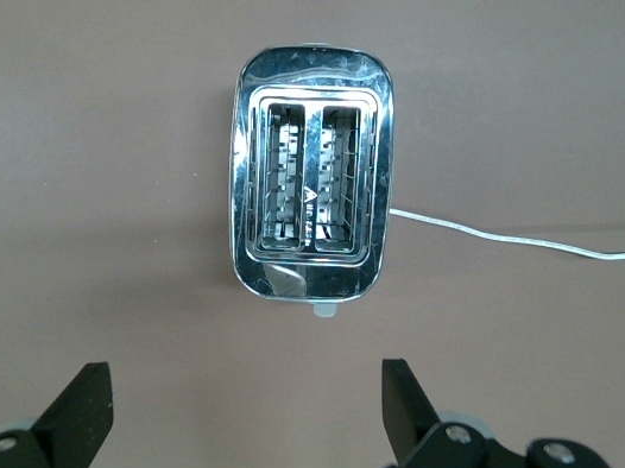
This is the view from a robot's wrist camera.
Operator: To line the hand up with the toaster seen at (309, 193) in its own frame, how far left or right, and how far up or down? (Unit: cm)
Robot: 4.4cm to the right and 3.5cm up
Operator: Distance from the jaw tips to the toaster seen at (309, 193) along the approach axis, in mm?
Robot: 283mm
